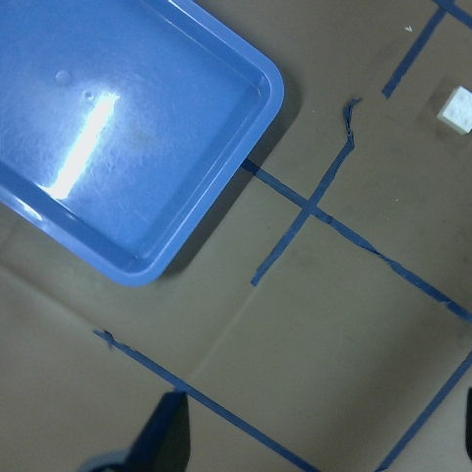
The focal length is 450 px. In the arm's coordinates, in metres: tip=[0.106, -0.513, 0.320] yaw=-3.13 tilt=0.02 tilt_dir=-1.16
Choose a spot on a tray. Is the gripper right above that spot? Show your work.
Tray: at (122, 110)
Where the gripper would land: (306, 269)
Gap right in the picture: about -0.185 m
Gap up in the picture: about 0.168 m
Picture right, in the arm's axes = (cos(yaw), sin(yaw)) = (cos(-3.13), sin(-3.13)) = (-1.000, -0.012)
Picture up, in the arm's axes = (-sin(yaw), cos(yaw)) = (0.012, -1.000)
Move = gap right * picture right + gap up * picture up = -0.185 * (-1.000, -0.012) + 0.168 * (0.012, -1.000) = (0.187, -0.166) m
Goal = tip + move = (0.106, -0.513) + (0.187, -0.166) = (0.293, -0.679) m
Distance to move = sqrt(0.187^2 + (-0.166)^2) = 0.250 m
Lined up (within 0.02 m)? 0.250 >= 0.02, so no
